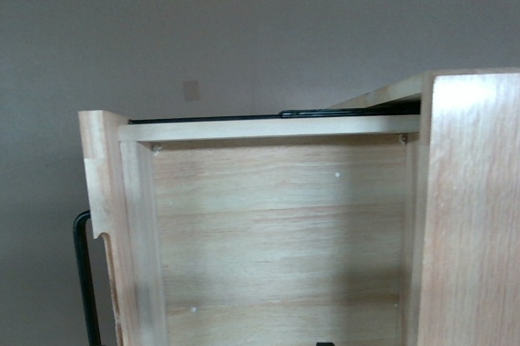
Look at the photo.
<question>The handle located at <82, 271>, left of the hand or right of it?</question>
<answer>Left, I think.</answer>
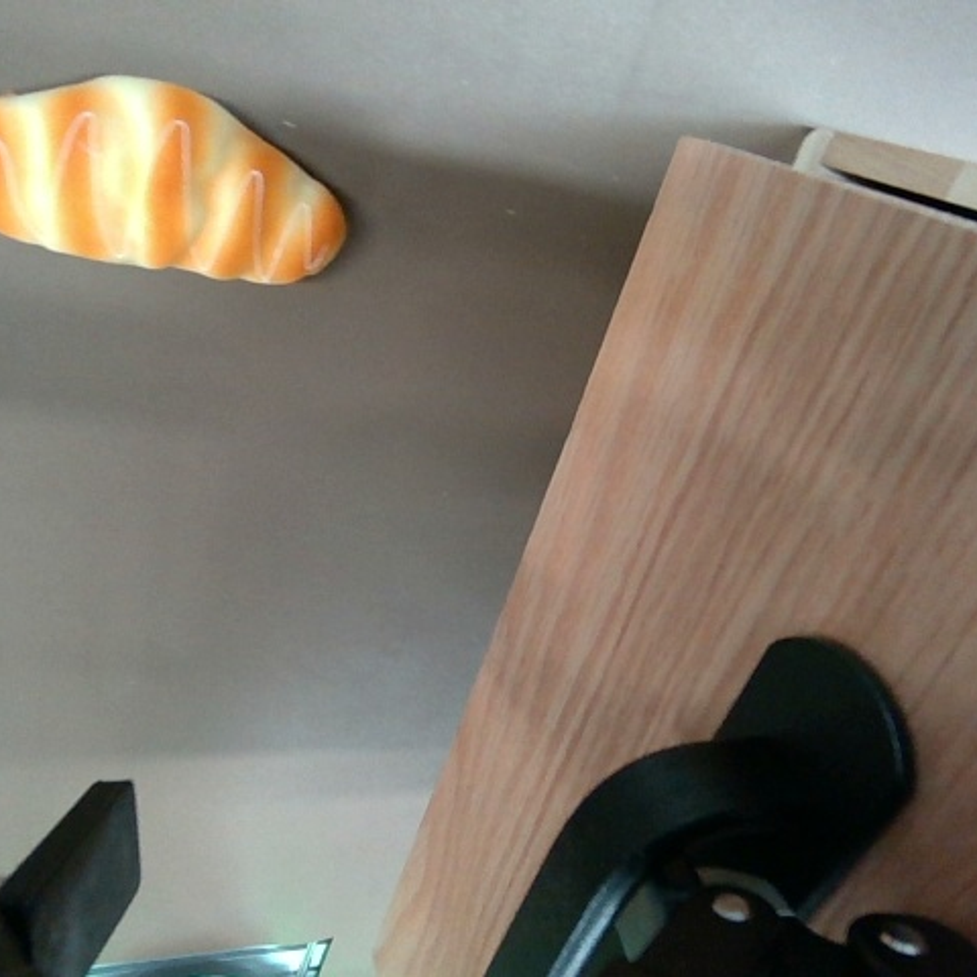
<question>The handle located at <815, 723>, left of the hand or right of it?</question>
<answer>Right, I think.</answer>
